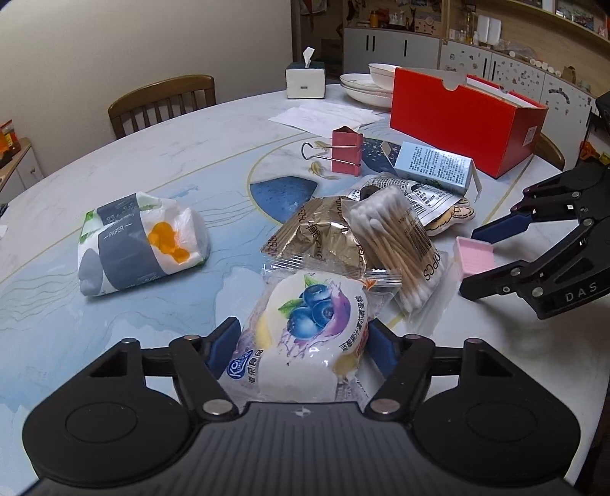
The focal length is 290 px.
**Could you estimate how far the red binder clip @ (345,151) is from the camera?**
30 centimetres

**The blueberry cake packet @ (305,340) further away than the red box @ (465,118)? Answer yes or no.**
No

**If I'm looking through this camera, how far away is the small pink tray @ (474,260)?**
21 centimetres

**how far is the marble-patterned worktop @ (114,153) from the red binder clip @ (345,151) in real life**
42 centimetres

